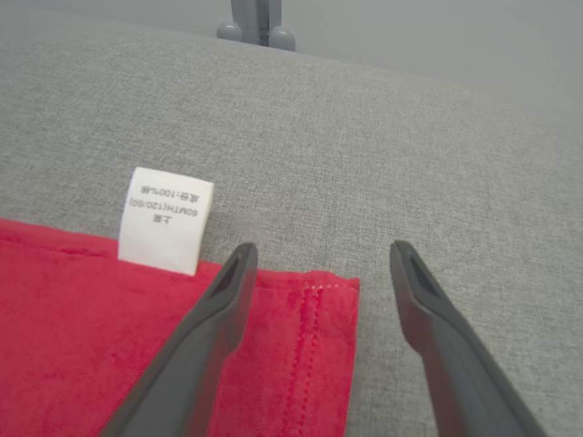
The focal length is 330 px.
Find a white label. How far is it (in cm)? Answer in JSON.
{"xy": [165, 219], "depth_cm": 10.2}
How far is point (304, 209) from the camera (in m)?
0.138
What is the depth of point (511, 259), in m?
0.141
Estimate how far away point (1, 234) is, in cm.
10.8
